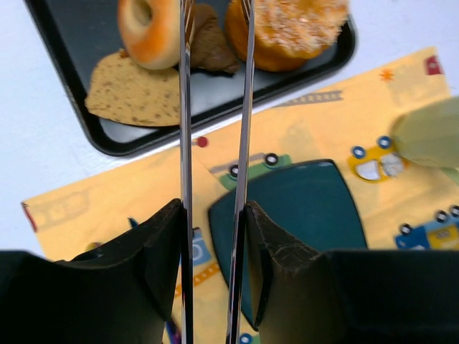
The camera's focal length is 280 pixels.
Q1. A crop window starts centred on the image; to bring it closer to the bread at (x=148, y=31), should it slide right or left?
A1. left

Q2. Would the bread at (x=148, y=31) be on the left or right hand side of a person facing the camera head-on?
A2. right

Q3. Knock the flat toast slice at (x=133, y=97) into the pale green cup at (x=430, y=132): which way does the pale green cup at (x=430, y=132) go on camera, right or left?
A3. right

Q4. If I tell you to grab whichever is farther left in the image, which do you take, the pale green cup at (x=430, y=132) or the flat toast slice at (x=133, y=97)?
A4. the flat toast slice

